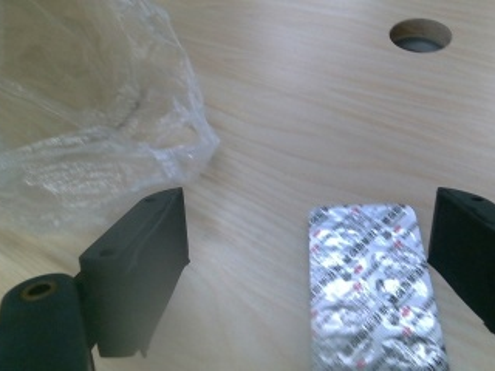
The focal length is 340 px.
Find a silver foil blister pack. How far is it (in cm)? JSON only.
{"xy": [376, 330], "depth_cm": 14.7}
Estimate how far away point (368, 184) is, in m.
0.203
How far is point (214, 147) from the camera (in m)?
0.207
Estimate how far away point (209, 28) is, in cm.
32.3
